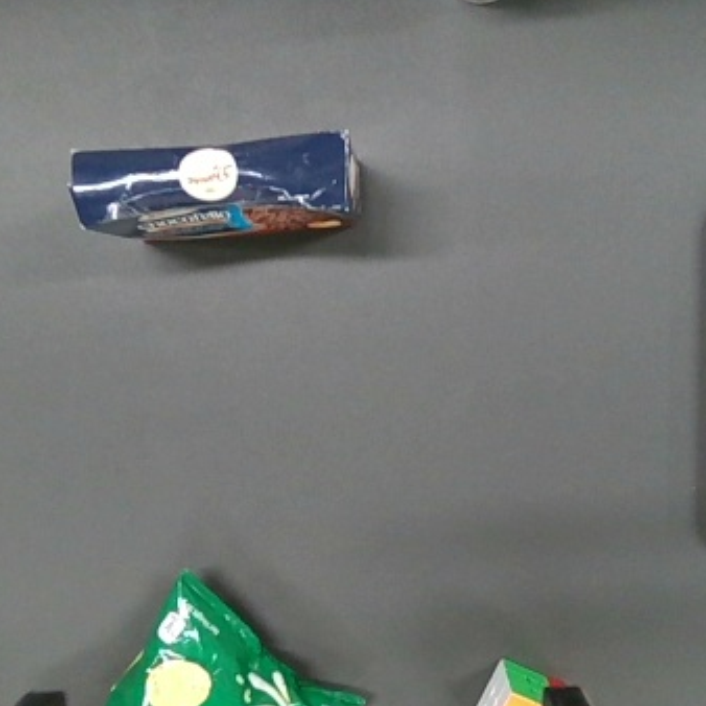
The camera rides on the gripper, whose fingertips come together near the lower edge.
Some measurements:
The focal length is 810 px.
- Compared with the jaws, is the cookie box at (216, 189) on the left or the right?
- Left
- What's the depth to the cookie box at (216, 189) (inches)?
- Approx. 17.1 in
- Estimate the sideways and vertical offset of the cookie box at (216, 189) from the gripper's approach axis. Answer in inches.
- 2.5 in to the left, 5.3 in up
